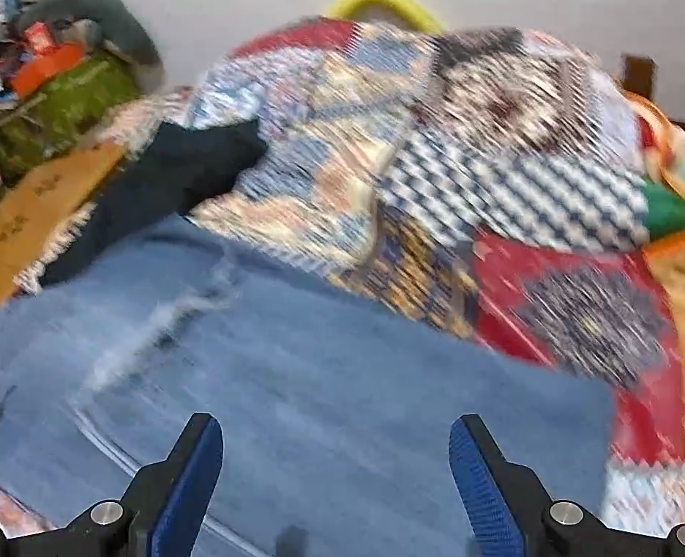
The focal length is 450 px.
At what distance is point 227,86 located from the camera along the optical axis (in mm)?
705

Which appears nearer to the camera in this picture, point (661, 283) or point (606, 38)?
point (661, 283)

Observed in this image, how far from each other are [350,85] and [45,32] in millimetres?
1329

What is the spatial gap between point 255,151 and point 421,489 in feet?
1.442

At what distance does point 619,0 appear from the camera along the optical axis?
41.63 inches

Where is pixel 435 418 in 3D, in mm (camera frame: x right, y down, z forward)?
(45, 66, 206)

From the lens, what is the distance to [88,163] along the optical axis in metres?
0.807

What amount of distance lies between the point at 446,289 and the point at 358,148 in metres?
0.182

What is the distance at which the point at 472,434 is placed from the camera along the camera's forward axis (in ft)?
0.319

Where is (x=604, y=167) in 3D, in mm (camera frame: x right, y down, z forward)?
(241, -107, 360)

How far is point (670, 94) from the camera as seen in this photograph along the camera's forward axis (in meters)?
1.224

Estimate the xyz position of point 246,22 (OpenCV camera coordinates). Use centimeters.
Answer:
(-33.4, -91.8, 140.9)

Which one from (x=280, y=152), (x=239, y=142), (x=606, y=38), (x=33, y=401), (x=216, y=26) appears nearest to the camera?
(x=33, y=401)

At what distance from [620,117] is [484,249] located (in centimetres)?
23.6

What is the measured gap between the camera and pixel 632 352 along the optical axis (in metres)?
0.258

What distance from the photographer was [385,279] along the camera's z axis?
12.51 inches

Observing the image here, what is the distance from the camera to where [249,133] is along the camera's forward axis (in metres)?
0.591

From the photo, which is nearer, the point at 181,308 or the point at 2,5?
the point at 181,308

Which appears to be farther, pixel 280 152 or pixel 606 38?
pixel 606 38

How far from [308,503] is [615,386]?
205 millimetres

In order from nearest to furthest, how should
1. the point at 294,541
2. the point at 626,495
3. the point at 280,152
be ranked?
the point at 294,541 < the point at 626,495 < the point at 280,152

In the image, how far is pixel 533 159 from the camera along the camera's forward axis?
1.326ft

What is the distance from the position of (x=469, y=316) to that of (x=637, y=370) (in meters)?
0.123
